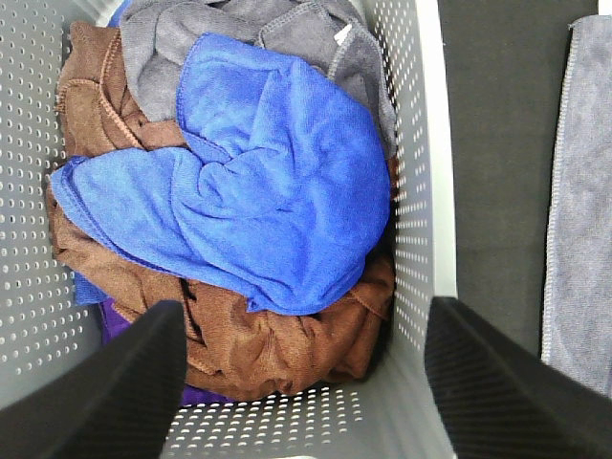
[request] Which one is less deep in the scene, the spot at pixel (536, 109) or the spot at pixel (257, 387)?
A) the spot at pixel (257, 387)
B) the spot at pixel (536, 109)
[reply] A
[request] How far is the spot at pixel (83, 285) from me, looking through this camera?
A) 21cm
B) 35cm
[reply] B
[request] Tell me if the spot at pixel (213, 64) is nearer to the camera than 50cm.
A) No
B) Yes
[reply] B
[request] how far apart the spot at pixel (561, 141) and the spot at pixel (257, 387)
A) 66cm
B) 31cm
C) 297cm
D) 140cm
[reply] B
